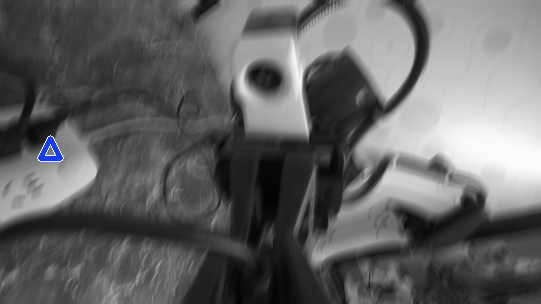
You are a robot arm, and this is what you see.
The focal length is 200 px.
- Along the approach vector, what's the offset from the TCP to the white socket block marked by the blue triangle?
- Approx. 11.5 cm.
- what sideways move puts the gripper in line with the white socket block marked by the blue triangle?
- Left: 21.4 cm.
